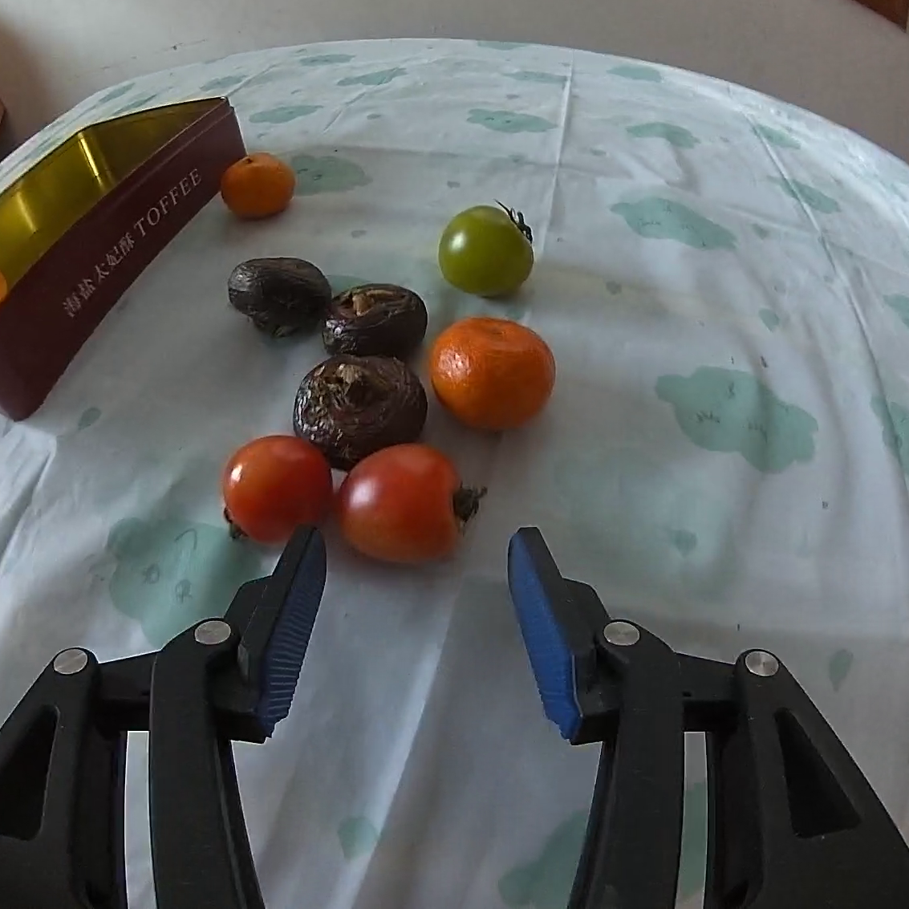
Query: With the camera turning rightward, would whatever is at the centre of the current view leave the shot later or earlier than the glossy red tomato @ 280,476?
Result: Later
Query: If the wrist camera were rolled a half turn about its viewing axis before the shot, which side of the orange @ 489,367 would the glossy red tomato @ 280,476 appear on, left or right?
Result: Right
